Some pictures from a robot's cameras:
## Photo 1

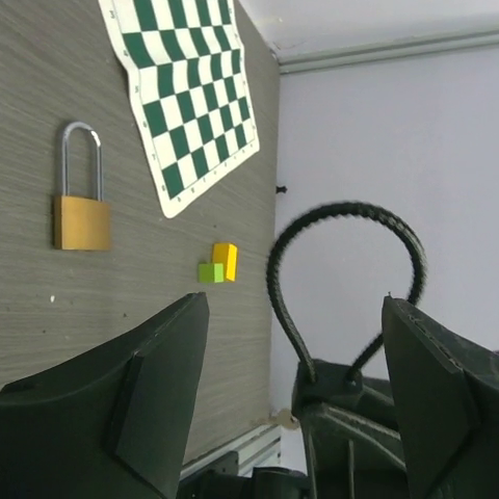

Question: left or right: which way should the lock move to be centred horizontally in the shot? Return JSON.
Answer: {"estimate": "right"}

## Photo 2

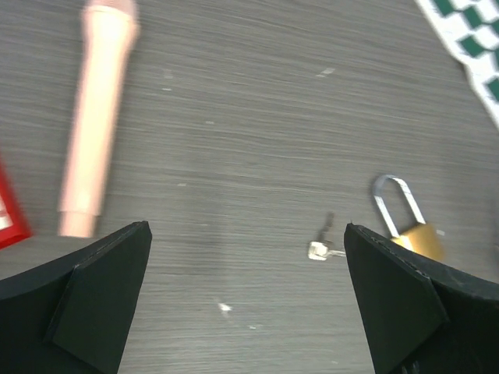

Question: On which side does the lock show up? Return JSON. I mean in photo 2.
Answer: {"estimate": "right"}

